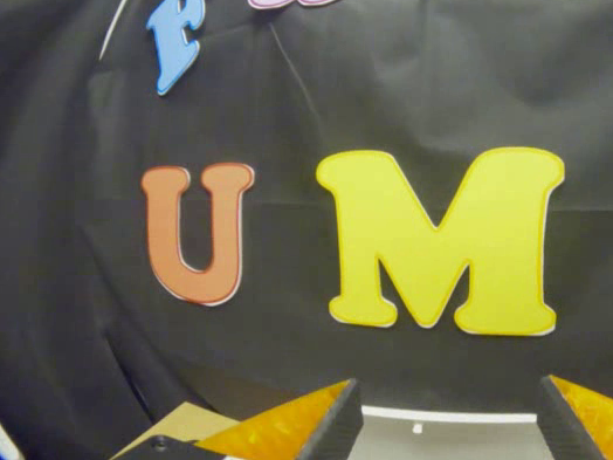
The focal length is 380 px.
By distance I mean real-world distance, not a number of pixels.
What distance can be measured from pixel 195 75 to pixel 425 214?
0.55 metres

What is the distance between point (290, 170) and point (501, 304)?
394mm

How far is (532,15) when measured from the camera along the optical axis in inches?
15.02

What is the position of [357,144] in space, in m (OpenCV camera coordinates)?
(0.071, -0.143, 0.536)

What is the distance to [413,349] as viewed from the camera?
51.8cm

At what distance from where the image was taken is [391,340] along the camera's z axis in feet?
1.75

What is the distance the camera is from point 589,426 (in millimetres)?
77

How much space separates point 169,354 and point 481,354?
693 millimetres

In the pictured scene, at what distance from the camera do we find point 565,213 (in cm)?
38.8

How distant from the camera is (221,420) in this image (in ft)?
2.53

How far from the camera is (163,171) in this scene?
29.10 inches

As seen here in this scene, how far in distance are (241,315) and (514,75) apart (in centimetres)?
63.3

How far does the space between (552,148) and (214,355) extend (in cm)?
73.8

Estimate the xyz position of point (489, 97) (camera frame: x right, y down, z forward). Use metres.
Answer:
(0.237, -0.210, 0.434)

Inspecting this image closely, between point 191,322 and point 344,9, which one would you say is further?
point 191,322

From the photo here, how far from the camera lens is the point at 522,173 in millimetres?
414

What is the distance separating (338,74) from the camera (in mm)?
547

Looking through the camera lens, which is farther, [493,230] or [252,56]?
[252,56]

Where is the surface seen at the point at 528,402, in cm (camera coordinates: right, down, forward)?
(30.5, 30.6, 43.2)

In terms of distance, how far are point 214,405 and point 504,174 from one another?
819 mm

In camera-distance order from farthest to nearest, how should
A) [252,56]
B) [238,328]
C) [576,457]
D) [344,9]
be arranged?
[238,328] > [252,56] > [344,9] > [576,457]

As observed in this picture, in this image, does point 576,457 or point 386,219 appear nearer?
point 576,457

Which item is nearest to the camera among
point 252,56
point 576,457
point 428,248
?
point 576,457
